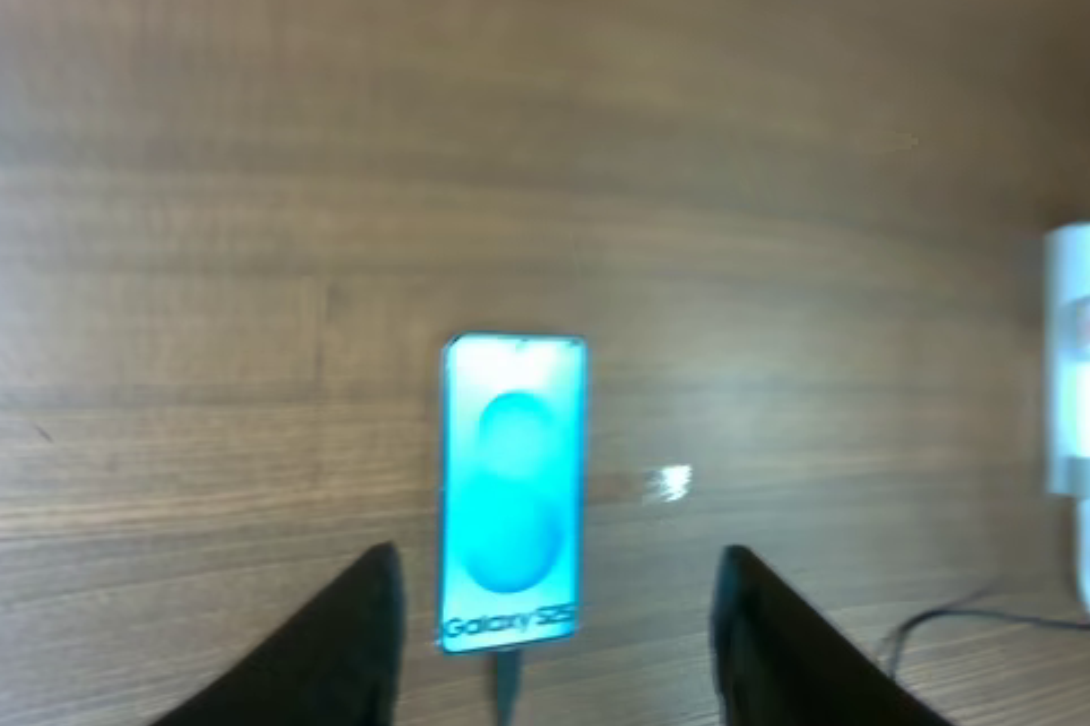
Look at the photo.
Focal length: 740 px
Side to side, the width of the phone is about 0.068 m.
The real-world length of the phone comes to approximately 0.145 m.
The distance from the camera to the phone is 0.347 m.
